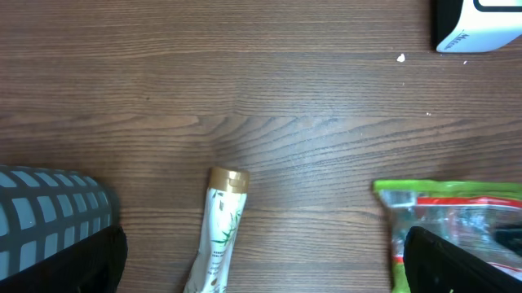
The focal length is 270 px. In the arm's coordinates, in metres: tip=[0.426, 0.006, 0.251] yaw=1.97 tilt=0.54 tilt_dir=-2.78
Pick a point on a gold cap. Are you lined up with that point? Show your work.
Gold cap: pixel (229, 179)
Where the gripper would land: (257, 188)
Offset right in the picture ≈ -0.032 m
Offset up in the picture ≈ 0.015 m
Picture right, in the arm's axes = (cos(yaw), sin(yaw)) = (cos(1.97), sin(1.97)) = (-0.389, 0.921)
Picture up, in the arm's axes = (-sin(yaw), cos(yaw)) = (-0.921, -0.389)
Move = offset right × picture right + offset up × picture up = -0.032 × (-0.389, 0.921) + 0.015 × (-0.921, -0.389) = (-0.001, -0.035) m
Goal = tip + move = (0.426, 0.006) + (-0.001, -0.035) = (0.425, -0.029) m
Length of the move = √((-0.001)² + (-0.035)²) = 0.035 m
Lined up (within 0.02 m)? 0.035 ≥ 0.02, so no
